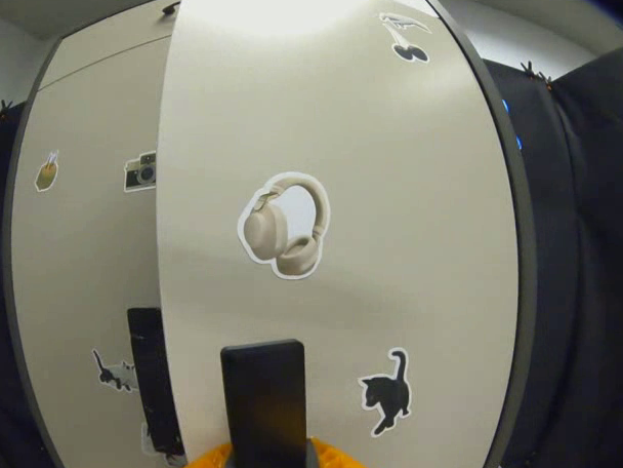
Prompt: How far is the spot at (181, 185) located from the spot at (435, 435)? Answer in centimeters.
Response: 21

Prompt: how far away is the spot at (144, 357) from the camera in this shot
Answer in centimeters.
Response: 18

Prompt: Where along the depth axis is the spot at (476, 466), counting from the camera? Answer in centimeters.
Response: 17

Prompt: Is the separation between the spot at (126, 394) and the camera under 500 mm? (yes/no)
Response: Yes

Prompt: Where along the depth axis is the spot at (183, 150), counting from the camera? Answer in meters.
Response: 0.14

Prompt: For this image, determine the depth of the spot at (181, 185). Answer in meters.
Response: 0.14

